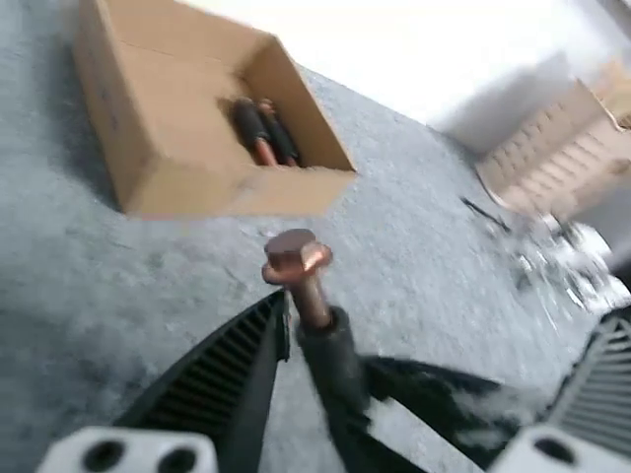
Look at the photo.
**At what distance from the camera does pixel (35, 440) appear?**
About 16.2 centimeters

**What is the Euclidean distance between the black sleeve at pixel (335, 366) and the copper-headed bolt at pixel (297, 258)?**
About 3.9 centimeters

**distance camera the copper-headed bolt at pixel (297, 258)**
About 11.5 centimeters

